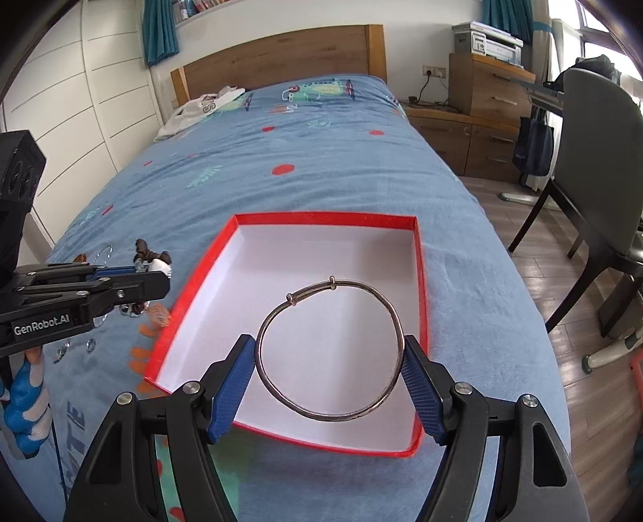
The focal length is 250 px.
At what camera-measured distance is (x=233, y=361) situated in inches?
3.47

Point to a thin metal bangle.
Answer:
(377, 297)

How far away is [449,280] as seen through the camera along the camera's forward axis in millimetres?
221

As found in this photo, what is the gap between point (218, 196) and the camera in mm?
393

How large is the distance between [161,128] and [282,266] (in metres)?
1.642

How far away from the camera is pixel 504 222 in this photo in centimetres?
102.3

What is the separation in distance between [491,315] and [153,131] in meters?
2.346

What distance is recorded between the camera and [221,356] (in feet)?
0.642

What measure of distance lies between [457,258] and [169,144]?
125.9cm

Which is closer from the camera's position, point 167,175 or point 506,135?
point 167,175

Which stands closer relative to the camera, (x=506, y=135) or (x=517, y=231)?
(x=517, y=231)

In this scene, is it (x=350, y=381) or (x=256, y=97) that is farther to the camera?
(x=256, y=97)

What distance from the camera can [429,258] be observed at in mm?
242

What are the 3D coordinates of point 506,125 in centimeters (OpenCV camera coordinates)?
(111.1, -91.9, 102.1)

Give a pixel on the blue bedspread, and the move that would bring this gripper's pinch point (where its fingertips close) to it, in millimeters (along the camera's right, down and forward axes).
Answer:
(321, 160), offset (-12, -259, 319)

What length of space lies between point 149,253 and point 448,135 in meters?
1.573

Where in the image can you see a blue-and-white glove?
(24, 397)

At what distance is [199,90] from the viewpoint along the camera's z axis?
4.232 feet

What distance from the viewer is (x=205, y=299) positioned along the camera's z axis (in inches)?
8.92

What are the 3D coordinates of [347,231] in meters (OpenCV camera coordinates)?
(0.022, -0.045, 0.256)
